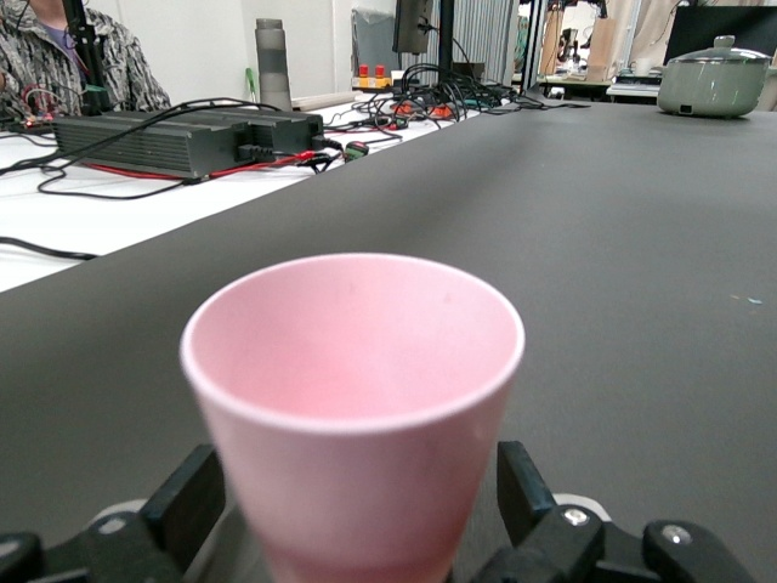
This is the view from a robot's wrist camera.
wrist-cam fingertip alignment to the pink cup (cm; count right and up as positive) = [0, 4]
